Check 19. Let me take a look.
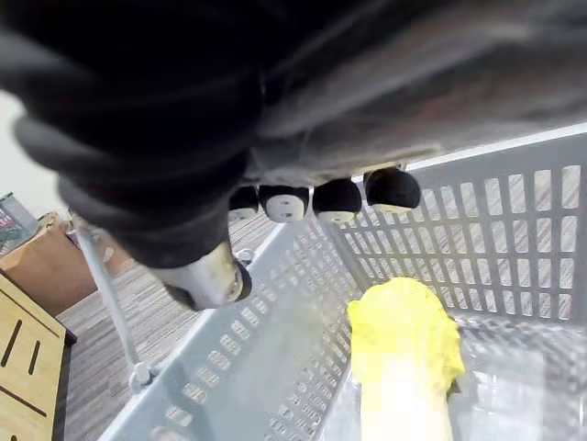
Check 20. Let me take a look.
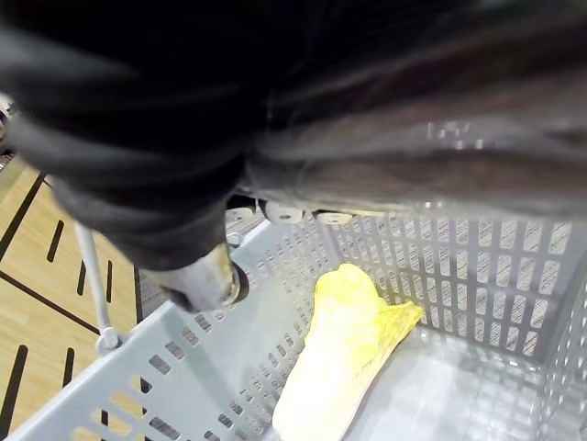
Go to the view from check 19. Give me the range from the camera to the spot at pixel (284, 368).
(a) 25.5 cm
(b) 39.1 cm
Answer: a
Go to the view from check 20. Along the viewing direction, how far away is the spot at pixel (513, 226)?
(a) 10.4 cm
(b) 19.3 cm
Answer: b
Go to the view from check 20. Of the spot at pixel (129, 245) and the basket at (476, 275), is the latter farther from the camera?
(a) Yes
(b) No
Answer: a
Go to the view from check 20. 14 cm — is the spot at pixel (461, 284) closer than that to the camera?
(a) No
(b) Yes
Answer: a
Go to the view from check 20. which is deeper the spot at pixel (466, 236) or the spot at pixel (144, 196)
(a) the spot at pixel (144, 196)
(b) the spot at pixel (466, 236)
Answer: b
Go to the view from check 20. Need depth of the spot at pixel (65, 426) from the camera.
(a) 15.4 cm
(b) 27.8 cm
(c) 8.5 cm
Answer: a
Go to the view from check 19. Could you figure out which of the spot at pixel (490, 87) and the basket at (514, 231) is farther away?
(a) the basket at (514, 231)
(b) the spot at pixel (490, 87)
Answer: a
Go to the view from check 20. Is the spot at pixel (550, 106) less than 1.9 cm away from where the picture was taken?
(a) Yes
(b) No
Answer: b
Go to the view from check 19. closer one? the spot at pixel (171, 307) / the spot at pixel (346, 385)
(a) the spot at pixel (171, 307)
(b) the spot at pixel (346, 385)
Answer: b
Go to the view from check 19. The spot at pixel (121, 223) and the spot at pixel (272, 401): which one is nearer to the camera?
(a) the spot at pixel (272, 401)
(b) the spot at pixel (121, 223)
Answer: b
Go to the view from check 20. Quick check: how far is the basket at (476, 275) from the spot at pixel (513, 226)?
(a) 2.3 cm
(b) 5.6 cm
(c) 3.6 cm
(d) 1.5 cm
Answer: b
